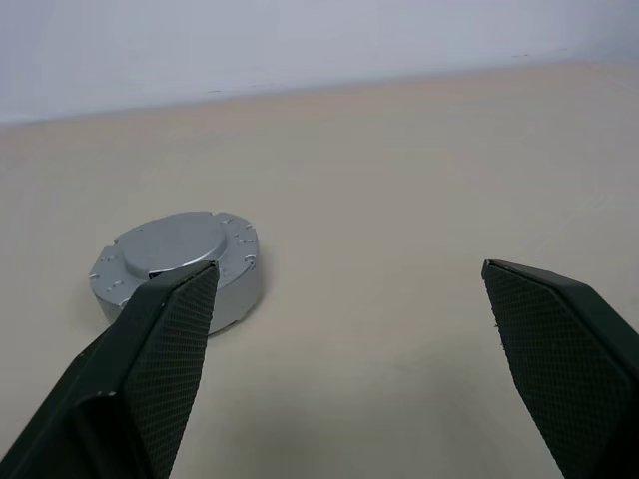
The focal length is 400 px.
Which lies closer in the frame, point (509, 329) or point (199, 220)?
point (509, 329)

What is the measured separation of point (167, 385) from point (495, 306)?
0.249 ft

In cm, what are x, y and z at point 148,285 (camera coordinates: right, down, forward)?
(-3.3, 0.9, 7.7)

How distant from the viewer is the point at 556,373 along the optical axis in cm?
7.2

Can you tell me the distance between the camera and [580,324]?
0.215 feet

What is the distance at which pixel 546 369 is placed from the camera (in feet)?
0.245

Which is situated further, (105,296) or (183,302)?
(105,296)

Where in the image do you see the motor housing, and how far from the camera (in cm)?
[235,288], 19.9 cm

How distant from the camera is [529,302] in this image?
8.1 centimetres

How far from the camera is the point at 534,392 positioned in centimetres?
7.9

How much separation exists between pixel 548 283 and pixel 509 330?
0.061 ft

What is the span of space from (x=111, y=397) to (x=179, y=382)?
0.020 m

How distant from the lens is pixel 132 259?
0.651 feet

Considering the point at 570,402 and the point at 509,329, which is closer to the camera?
the point at 570,402

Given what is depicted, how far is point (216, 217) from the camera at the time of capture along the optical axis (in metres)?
0.242

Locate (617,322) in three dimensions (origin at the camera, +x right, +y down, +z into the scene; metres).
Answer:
(0.050, 0.014, 0.065)

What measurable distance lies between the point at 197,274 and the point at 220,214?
0.160 metres

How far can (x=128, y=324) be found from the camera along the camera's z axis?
6.5 centimetres
